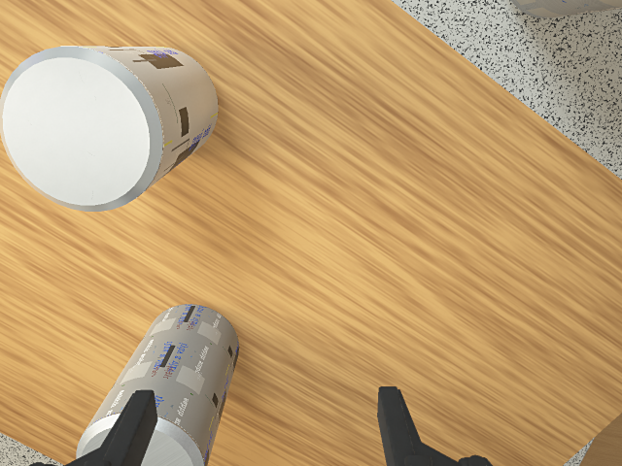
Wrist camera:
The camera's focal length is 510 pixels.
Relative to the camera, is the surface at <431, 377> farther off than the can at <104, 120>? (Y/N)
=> Y
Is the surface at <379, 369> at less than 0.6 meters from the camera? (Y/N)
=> Y
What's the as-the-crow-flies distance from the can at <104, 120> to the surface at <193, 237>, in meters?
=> about 0.154 meters
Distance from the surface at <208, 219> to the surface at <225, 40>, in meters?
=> about 0.114 meters
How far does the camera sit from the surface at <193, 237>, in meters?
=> about 0.347 meters
